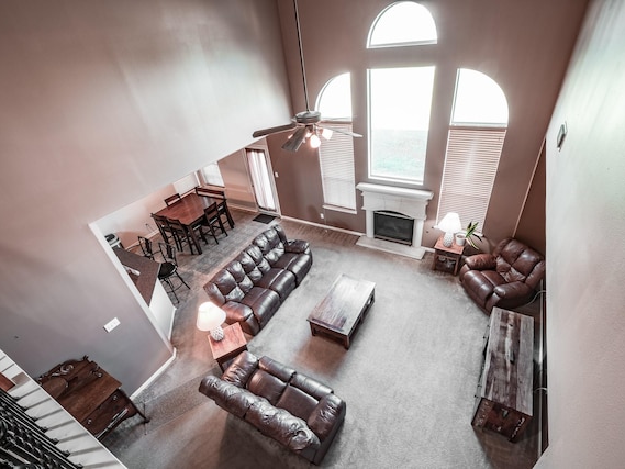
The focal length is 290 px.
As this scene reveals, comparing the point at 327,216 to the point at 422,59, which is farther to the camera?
the point at 327,216

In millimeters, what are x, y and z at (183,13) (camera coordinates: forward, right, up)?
(4008, -1708, 2957)

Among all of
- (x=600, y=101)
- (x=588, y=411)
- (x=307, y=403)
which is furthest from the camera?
(x=307, y=403)

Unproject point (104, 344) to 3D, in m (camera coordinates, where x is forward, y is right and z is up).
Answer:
(3.98, -2.71, -1.44)

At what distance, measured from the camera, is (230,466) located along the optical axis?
3536mm

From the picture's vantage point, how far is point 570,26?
3587mm

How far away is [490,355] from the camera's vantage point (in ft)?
11.8

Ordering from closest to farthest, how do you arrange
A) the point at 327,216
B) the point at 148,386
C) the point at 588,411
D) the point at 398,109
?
1. the point at 588,411
2. the point at 148,386
3. the point at 398,109
4. the point at 327,216

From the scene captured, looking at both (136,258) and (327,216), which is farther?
(327,216)

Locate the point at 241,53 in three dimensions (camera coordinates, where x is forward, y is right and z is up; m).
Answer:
(4.89, -1.16, 2.99)

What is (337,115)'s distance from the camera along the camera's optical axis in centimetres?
602

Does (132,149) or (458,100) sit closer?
(132,149)

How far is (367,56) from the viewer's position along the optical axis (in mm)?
5054

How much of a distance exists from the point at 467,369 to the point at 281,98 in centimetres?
579

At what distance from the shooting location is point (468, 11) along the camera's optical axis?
162 inches

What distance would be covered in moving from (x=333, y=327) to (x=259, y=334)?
1390 mm

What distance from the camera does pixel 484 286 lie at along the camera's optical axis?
4.92 meters

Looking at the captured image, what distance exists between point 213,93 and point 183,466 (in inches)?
198

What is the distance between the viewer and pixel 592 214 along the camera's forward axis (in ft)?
4.67

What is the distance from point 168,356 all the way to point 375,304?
3589 mm

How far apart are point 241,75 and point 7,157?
3.30 m

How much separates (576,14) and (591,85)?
2.41m

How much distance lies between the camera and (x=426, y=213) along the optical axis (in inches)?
238
